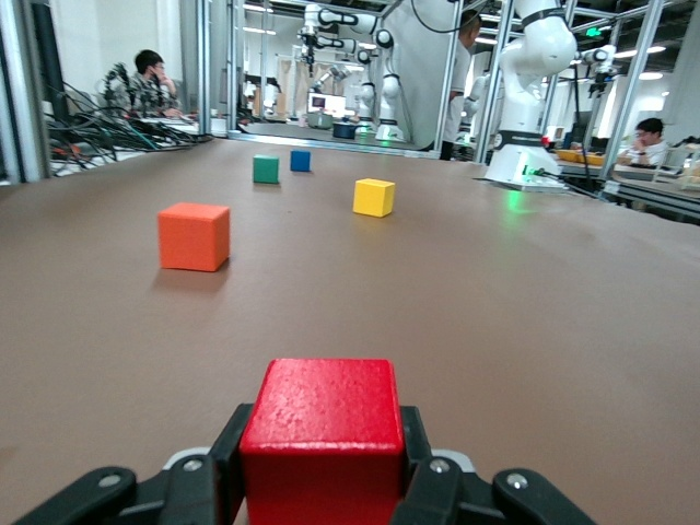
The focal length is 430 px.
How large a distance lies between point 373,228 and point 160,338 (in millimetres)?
368

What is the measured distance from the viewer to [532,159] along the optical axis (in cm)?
114.9

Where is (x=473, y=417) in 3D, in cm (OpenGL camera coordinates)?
(6.3, -7.9, -22.1)

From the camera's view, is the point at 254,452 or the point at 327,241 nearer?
the point at 254,452

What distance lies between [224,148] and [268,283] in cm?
119.0

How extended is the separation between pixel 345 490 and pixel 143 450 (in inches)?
3.97

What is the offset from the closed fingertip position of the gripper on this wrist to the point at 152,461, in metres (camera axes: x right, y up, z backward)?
(-0.072, -0.017, -0.009)

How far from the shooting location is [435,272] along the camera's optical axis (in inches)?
17.10

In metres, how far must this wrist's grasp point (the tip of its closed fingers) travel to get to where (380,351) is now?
0.114

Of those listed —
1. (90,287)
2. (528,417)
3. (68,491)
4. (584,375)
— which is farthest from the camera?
(90,287)

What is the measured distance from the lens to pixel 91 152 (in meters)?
0.913

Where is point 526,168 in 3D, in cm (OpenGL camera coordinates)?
(47.2, 26.8, -115.0)

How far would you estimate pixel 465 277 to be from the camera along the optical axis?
433 mm

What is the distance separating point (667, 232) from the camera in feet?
2.598

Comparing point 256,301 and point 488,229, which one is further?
point 488,229

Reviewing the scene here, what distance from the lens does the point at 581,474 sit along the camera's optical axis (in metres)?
0.190

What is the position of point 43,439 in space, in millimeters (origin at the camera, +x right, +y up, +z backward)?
(-131, -73, -177)

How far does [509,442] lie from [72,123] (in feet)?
3.888

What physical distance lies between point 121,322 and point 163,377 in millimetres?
74

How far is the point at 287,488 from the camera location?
124mm

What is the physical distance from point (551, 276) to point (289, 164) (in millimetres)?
860

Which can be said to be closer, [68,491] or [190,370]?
[68,491]

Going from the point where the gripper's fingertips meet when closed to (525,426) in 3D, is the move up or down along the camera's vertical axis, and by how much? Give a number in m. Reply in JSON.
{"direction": "down", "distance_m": 0.020}

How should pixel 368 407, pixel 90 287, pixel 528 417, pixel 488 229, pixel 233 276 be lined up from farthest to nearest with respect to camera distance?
pixel 488 229
pixel 233 276
pixel 90 287
pixel 528 417
pixel 368 407

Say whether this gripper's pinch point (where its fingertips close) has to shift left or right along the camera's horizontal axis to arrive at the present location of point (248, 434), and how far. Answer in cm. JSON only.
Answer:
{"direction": "left", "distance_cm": 2.0}

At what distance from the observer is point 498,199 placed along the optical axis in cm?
96.2

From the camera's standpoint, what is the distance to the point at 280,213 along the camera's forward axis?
0.605 metres
